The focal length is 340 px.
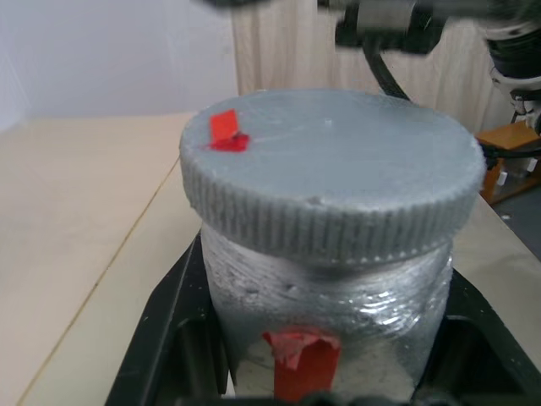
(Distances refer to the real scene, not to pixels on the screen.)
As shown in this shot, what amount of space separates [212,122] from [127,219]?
34.1 cm

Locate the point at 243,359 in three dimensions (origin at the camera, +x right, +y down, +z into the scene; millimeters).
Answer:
(-5, 30, 63)

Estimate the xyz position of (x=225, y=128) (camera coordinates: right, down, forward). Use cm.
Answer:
(-0.8, -1.4, 6.1)

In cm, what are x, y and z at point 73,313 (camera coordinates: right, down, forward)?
(-15.9, 8.8, 26.7)

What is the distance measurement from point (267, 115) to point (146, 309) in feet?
0.144

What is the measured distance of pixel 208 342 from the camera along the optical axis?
0.204 feet

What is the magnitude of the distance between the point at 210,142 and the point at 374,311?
0.131ft

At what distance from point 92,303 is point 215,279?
0.263 metres

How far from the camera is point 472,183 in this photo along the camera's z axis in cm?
5.4

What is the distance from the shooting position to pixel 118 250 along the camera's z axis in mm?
328

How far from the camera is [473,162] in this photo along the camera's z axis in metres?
0.056

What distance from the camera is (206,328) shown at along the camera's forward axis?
6.0cm

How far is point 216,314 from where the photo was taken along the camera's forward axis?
0.206 ft

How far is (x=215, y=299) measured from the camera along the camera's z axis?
0.062 m

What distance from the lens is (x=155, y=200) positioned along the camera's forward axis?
0.399 m

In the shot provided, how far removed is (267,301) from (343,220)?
1.9 cm

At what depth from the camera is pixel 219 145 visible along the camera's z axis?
0.058 metres

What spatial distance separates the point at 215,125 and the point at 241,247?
2.4 cm
